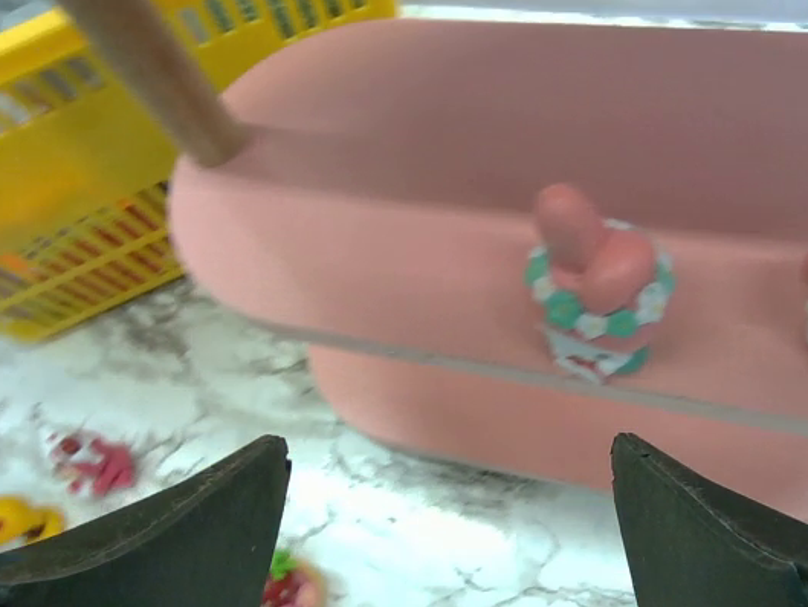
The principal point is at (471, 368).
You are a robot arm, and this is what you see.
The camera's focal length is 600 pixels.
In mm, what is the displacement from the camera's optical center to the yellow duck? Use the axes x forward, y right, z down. (399, -313, 101)
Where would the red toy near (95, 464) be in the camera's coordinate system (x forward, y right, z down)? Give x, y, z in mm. (414, -262, 66)
